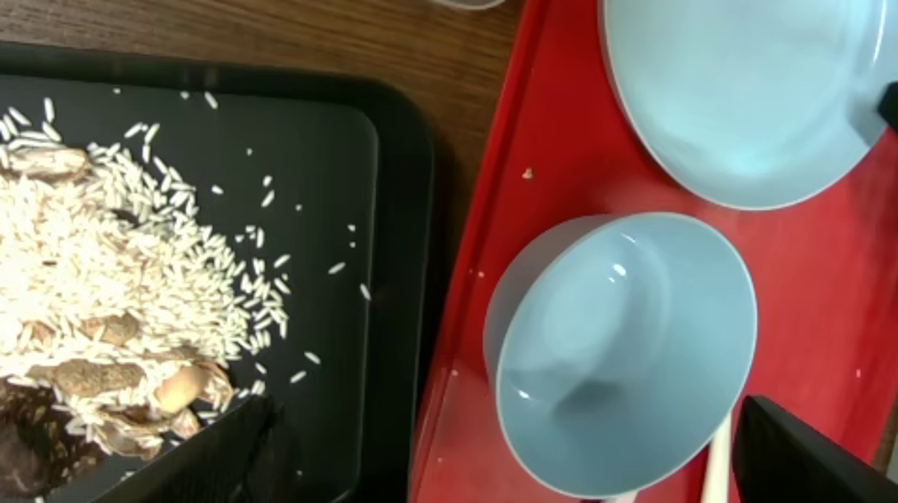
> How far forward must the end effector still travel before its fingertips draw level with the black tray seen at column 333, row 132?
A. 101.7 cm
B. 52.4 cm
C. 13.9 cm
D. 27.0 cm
C
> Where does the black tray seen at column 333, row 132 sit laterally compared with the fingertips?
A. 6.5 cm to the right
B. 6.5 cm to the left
B
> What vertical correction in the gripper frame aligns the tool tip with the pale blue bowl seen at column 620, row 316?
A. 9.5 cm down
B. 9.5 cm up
A
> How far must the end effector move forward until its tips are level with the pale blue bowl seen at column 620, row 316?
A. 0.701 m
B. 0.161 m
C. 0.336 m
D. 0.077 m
B
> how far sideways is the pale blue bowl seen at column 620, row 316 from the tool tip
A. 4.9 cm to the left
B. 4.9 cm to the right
B
